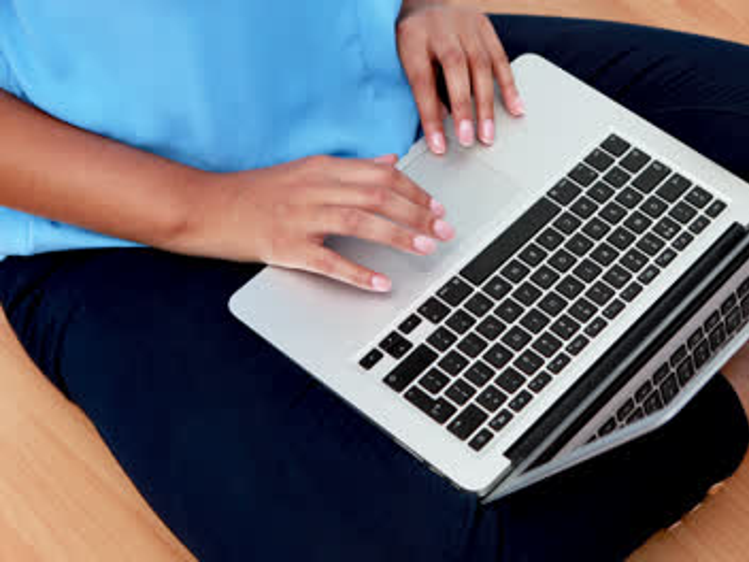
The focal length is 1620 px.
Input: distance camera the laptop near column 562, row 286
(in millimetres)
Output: 1216 millimetres.
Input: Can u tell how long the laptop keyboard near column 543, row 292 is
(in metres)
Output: 0.263 metres.
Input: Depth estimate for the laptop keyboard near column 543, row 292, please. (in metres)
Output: 1.213 metres.
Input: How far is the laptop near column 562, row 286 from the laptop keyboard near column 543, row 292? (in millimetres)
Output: 15 millimetres.
